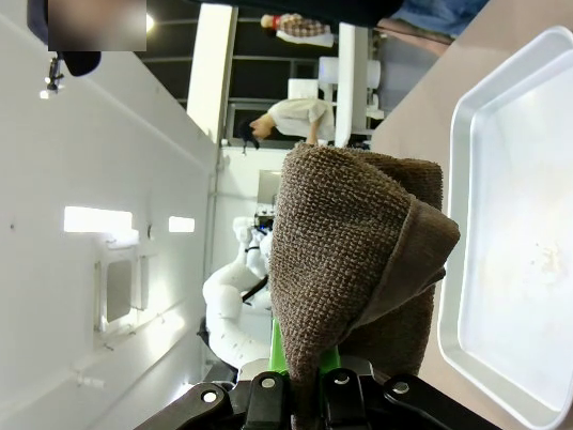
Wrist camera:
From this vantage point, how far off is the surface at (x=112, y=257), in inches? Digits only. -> 118.9
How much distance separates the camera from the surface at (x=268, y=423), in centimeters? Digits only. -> 8.5
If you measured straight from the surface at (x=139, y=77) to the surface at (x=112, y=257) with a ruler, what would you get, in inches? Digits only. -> 66.0
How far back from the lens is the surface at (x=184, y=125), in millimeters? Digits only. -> 4632
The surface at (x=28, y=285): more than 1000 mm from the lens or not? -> yep
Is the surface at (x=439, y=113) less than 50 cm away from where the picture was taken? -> nope
